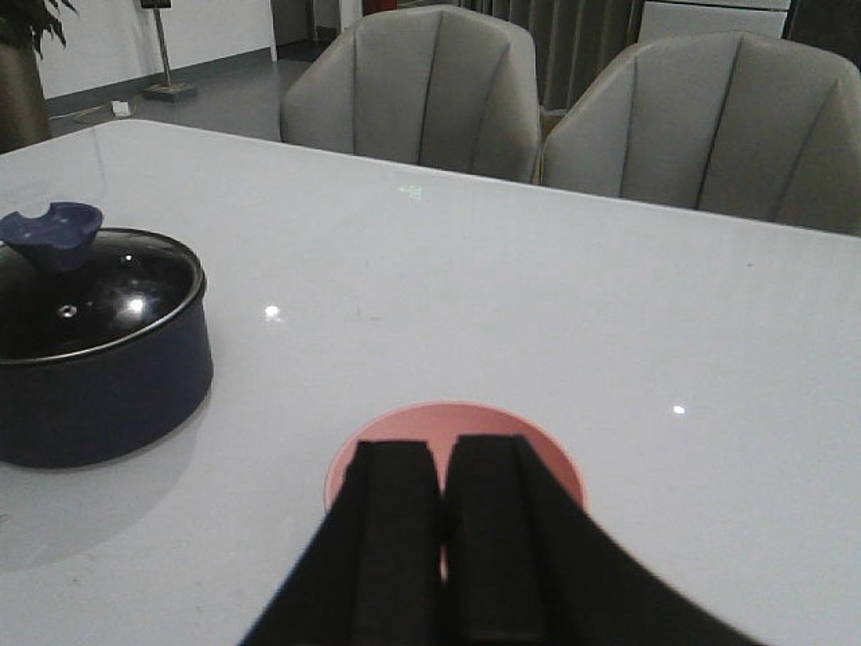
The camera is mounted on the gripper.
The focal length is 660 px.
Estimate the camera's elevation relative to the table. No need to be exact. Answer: The camera is at 31 cm.
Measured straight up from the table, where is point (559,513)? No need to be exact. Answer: It's 24 cm up.
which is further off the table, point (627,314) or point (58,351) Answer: Point (58,351) is higher.
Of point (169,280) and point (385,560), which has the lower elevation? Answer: It's point (169,280).
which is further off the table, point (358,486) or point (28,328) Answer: Point (358,486) is higher.
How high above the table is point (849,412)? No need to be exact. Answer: It's 0 cm up.
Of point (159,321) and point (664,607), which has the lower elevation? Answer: Point (159,321) is lower.
